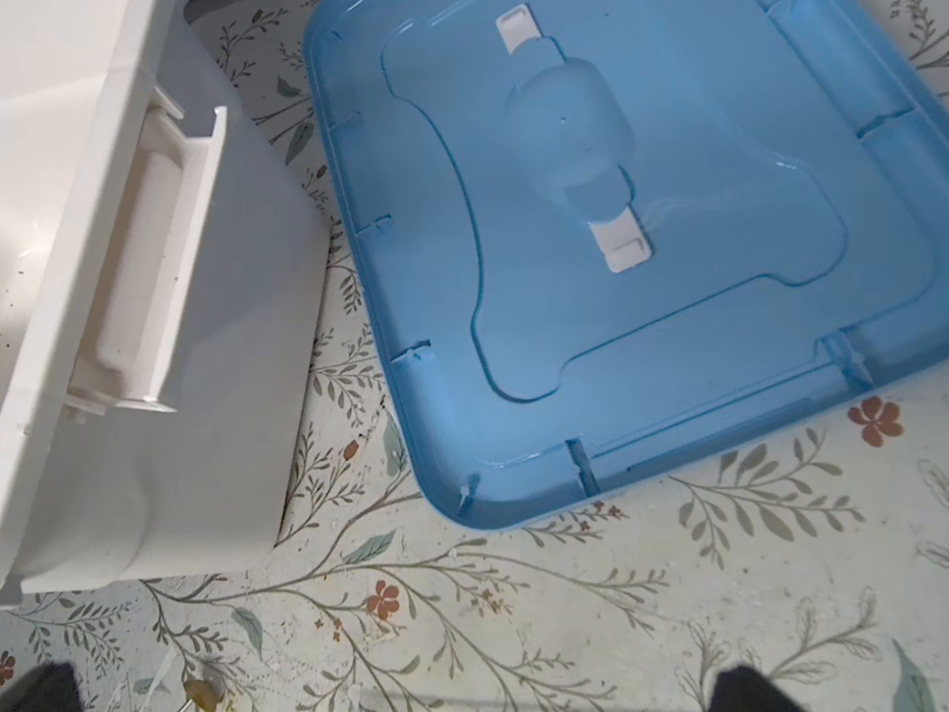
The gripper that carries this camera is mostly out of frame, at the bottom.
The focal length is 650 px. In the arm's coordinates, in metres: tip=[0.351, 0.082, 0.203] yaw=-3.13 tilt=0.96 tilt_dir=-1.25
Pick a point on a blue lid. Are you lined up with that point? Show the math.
Blue lid: at (682, 220)
Spot straight below the gripper: (582, 664)
Gap right in the picture ≈ 0.066 m
Gap up in the picture ≈ 0.166 m
Picture right, in the arm's axes = (cos(yaw), sin(yaw)) = (cos(-3.13), sin(-3.13)) = (-1.000, -0.012)
Picture up, in the arm's axes = (-sin(yaw), cos(yaw)) = (0.012, -1.000)
Move = gap right * picture right + gap up * picture up = 0.066 * (-1.000, -0.012) + 0.166 * (0.012, -1.000) = (-0.064, -0.167) m
New position = tip + move = (0.351, 0.082) + (-0.064, -0.167) = (0.287, -0.085) m
Distance to move = sqrt((-0.064)^2 + (-0.167)^2) = 0.179 m
Lined up (within 0.02 m)? 0.179 >= 0.02, so no
